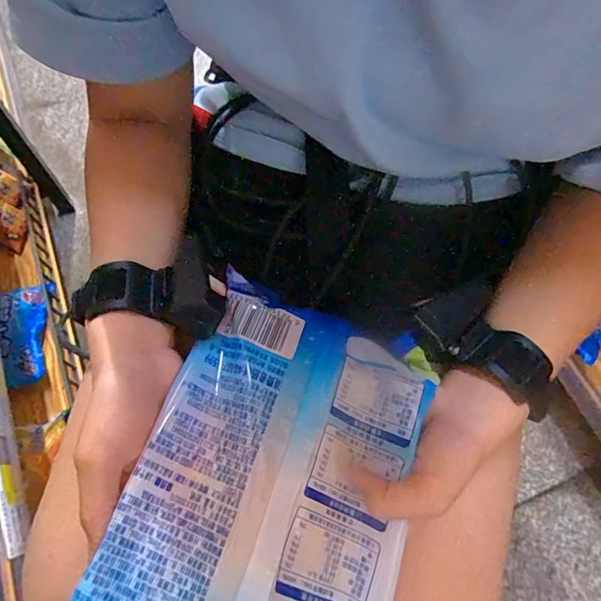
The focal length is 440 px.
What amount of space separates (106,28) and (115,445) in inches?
11.79

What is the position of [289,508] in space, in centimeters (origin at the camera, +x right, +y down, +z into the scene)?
(-0.6, 11.1, 23.3)

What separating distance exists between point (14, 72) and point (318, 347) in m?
1.183

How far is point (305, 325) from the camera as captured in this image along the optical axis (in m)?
0.289

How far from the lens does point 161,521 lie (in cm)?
22.5

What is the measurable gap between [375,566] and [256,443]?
9.2cm

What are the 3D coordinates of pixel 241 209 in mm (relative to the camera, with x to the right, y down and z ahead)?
(-48, -73, 353)

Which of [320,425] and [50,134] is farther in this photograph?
[50,134]

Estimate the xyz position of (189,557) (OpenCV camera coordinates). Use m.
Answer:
(-0.056, 0.130, 0.218)

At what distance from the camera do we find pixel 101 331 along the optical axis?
0.840 feet

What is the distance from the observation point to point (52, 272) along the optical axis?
77.1 cm

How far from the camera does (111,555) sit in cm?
21.2

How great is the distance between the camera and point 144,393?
0.248m

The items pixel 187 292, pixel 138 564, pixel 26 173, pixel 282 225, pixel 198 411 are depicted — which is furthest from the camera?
pixel 26 173

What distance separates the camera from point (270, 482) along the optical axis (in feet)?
0.766

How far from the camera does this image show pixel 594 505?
0.732m

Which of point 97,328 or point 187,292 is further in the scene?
point 187,292

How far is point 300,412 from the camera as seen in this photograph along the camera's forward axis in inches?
10.04

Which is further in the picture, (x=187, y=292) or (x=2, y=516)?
(x=2, y=516)

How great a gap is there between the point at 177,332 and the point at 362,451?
0.447 ft

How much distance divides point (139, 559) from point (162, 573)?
14mm

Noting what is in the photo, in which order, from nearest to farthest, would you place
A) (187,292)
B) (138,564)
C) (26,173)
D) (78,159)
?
(138,564), (187,292), (26,173), (78,159)

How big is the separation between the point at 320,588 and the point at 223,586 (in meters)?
0.055
